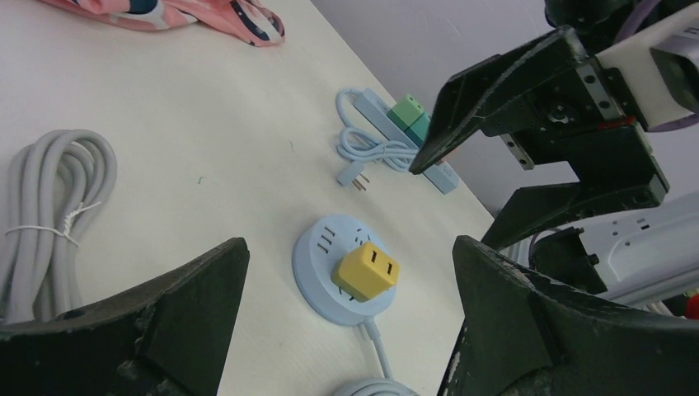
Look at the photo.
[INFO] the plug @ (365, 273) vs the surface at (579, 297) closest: The surface at (579, 297)
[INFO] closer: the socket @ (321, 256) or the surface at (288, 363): The surface at (288, 363)
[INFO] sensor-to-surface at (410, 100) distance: 576 millimeters
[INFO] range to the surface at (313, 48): 626 millimeters
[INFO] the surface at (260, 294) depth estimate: 296 millimeters
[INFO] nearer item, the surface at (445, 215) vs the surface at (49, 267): The surface at (49, 267)
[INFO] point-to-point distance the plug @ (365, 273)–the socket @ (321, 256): 49 millimeters
